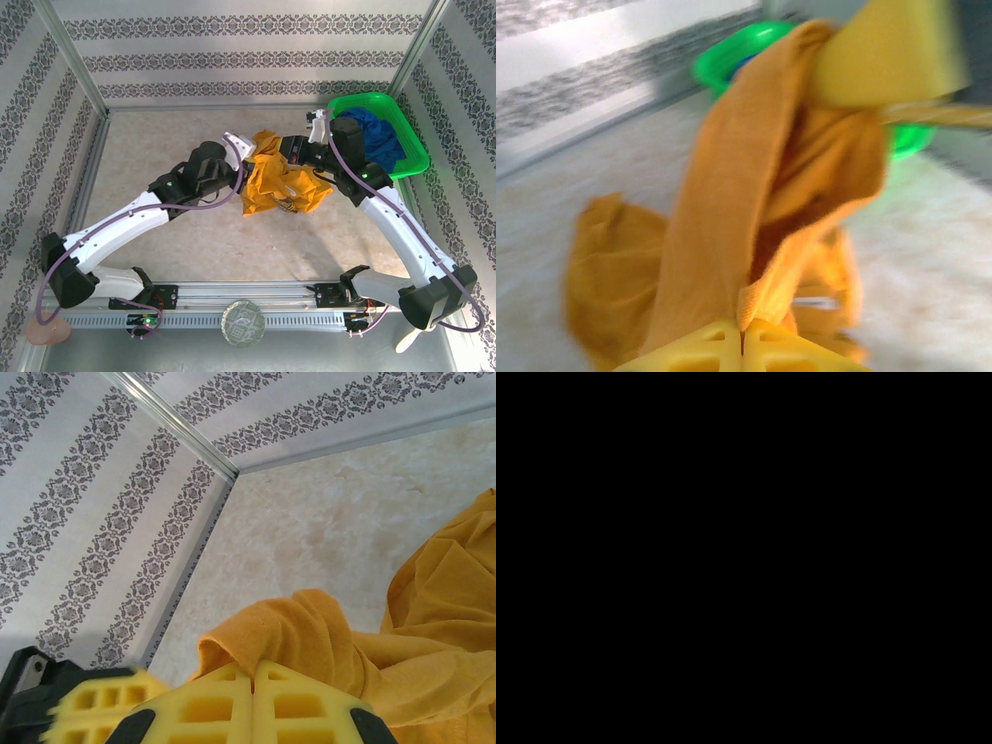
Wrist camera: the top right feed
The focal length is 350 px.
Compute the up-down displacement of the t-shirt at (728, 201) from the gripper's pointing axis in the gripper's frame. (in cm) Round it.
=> up: 3
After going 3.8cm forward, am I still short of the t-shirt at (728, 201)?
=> nope
